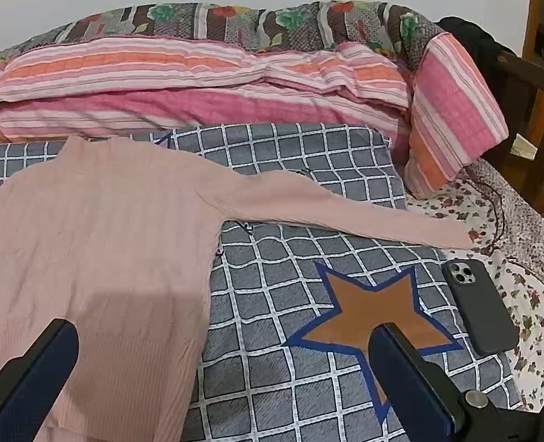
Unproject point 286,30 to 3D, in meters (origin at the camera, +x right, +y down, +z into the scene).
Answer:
(0.042, -0.409, 0.653)

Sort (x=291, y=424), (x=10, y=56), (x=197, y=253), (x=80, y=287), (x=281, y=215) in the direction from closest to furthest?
(x=291, y=424) → (x=80, y=287) → (x=197, y=253) → (x=281, y=215) → (x=10, y=56)

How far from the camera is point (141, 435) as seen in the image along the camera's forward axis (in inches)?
8.34

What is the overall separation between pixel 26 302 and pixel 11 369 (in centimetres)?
29.4

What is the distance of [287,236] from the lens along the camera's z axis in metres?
0.441

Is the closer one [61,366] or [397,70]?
[61,366]

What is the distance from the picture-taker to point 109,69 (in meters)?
0.519

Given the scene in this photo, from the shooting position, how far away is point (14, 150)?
0.492 meters

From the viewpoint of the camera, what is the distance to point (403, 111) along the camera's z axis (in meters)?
0.625

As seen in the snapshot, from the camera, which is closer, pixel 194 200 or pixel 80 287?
pixel 80 287

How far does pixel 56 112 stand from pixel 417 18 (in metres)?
0.721

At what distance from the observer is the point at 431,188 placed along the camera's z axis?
561 mm

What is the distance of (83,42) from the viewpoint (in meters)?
0.542

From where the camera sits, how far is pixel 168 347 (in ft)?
0.894

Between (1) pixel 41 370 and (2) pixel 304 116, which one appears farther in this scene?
(2) pixel 304 116

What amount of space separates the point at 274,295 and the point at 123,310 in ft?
0.509

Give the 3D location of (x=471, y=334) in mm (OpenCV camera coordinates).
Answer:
(242, 130, 340)

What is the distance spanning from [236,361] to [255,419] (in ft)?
0.184

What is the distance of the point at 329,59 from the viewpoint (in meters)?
0.620

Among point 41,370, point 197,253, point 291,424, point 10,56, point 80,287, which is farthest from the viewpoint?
point 10,56

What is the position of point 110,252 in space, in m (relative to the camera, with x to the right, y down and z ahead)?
(-0.191, 0.037, 0.373)

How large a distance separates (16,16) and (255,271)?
0.866m

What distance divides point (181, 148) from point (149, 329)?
0.355 meters
